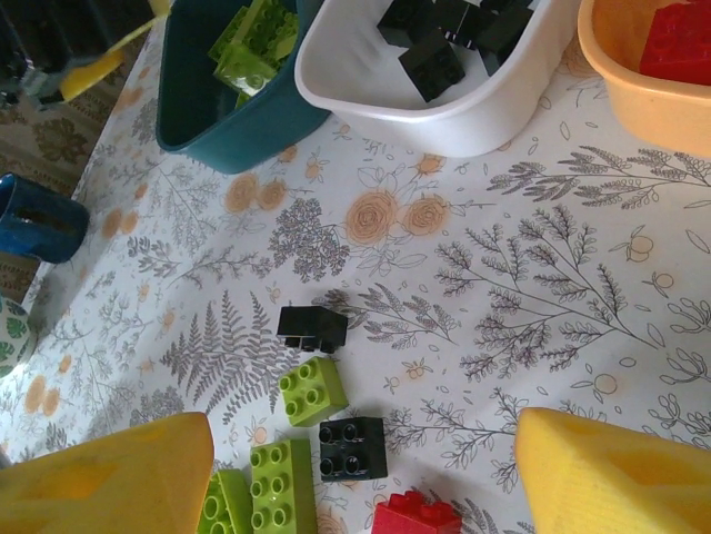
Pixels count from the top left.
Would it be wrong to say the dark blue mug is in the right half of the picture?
Yes
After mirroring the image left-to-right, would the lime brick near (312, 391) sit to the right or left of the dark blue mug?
Left
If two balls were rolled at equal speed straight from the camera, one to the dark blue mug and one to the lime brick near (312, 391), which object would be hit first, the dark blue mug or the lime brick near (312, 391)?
The lime brick
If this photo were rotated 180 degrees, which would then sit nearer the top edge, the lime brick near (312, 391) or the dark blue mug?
The lime brick
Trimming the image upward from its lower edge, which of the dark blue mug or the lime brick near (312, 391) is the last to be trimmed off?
The dark blue mug
